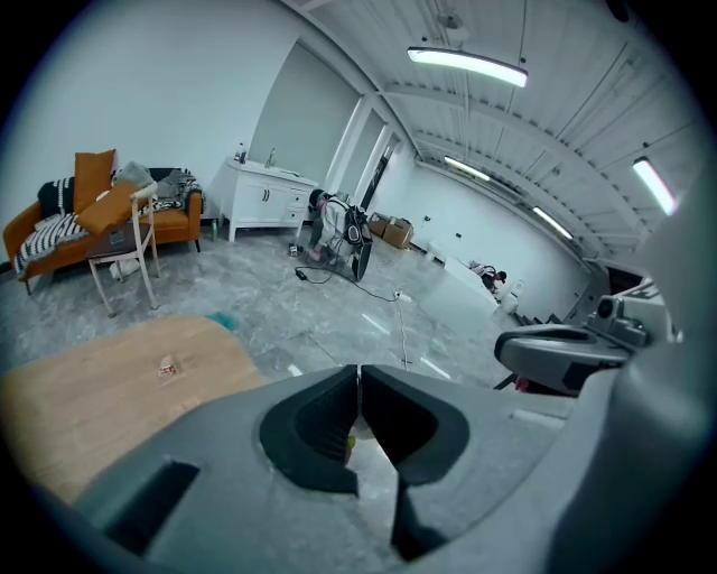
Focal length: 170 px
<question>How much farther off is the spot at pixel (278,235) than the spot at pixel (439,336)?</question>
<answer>The camera's distance to the spot at pixel (278,235) is greater than its distance to the spot at pixel (439,336) by 0.46 m.</answer>
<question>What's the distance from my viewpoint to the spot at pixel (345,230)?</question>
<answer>The estimated depth of the spot at pixel (345,230) from the camera is 1.66 m.</answer>
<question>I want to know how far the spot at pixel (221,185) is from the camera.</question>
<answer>The distance between the lens and the spot at pixel (221,185) is 1.46 m.</answer>
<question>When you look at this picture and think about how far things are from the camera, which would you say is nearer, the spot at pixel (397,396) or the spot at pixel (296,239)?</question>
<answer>In the depth comparison of the spot at pixel (397,396) and the spot at pixel (296,239), the closer one is the spot at pixel (397,396).</answer>
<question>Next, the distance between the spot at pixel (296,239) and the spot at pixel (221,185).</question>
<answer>A straight line from the spot at pixel (296,239) to the spot at pixel (221,185) would be 1.16 m long.</answer>
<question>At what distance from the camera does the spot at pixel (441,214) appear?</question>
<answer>The spot at pixel (441,214) has a depth from the camera of 4.78 m.</answer>
